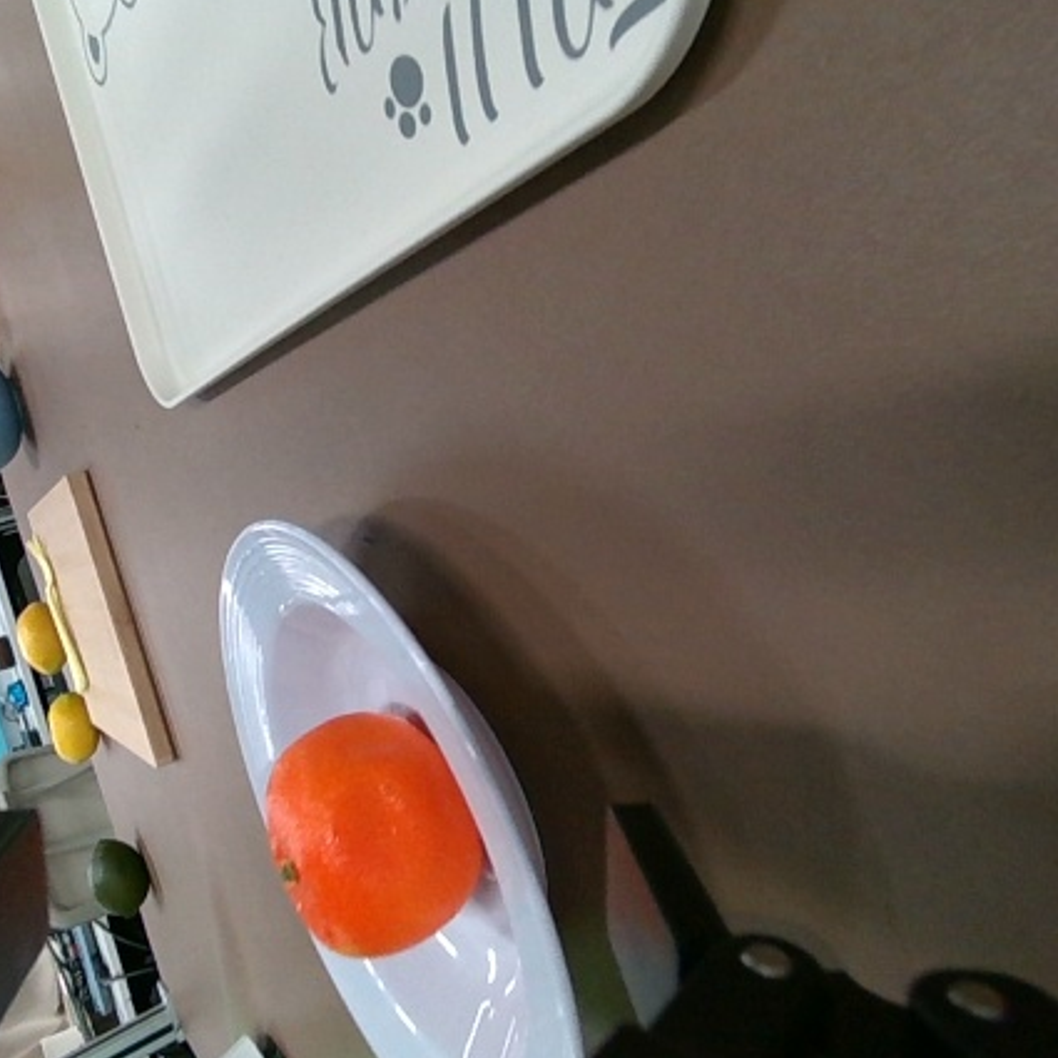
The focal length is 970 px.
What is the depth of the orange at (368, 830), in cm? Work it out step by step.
Physical size ≈ 7.1 cm
Edges: (316, 727), (422, 938)
Size in pixels = √((422 − 316)² + (938 − 727)²) = 236 px
Distance = focal length × physical size / size in pixels = 970 × 7.1 / 236 = 29.2 cm
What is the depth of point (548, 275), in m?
0.213
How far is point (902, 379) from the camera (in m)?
0.147
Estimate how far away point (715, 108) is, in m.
0.164
